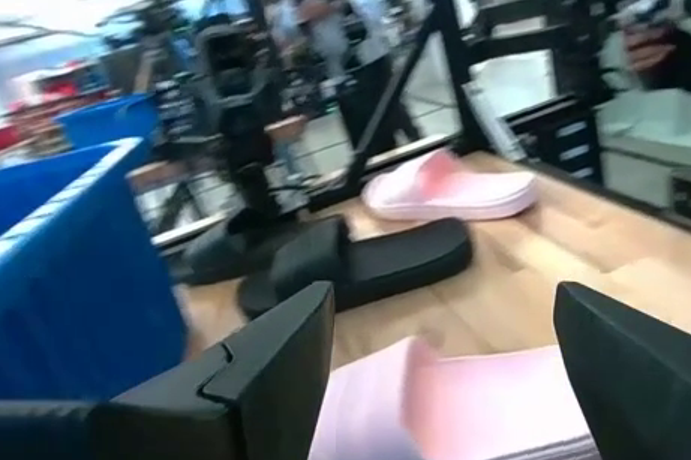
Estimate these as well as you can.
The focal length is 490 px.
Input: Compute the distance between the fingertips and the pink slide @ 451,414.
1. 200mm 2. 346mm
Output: 1
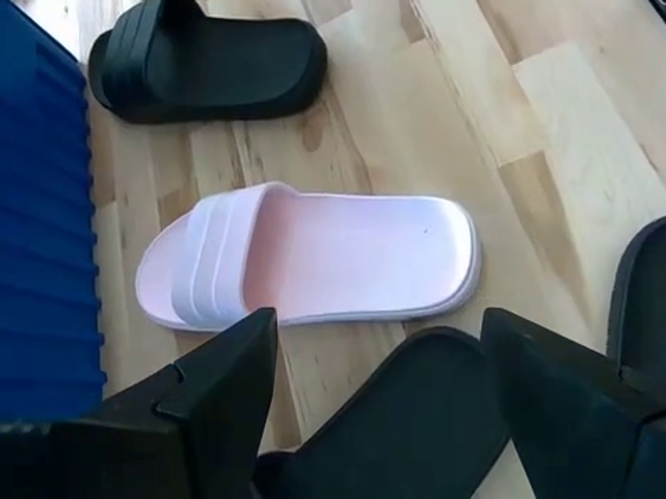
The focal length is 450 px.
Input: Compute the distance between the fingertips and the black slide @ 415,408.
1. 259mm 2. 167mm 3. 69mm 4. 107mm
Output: 2
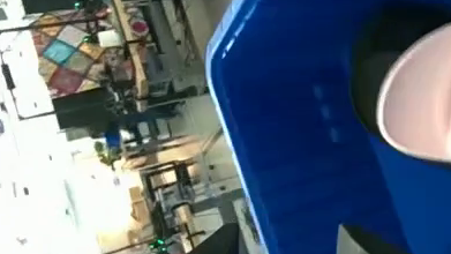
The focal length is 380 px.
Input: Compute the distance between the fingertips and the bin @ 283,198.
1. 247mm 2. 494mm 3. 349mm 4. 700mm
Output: 3
